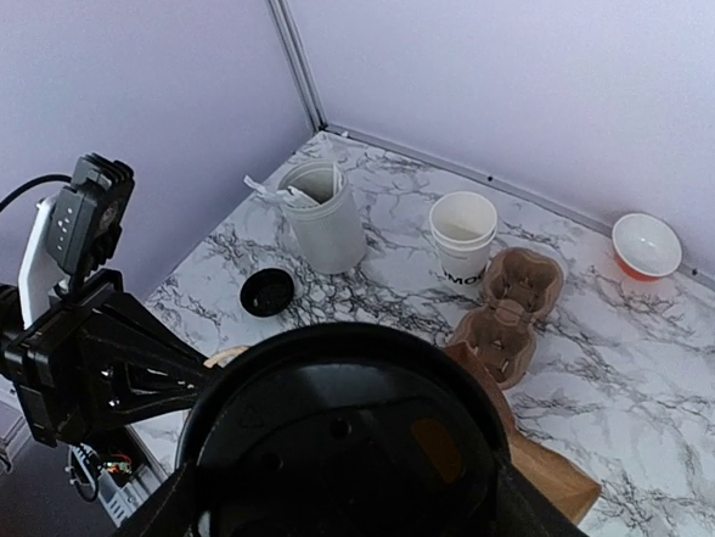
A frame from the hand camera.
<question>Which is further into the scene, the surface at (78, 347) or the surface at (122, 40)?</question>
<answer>surface at (122, 40)</answer>
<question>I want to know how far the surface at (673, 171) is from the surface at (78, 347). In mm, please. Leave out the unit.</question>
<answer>690</answer>
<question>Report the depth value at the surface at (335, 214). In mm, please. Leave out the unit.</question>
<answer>583</answer>
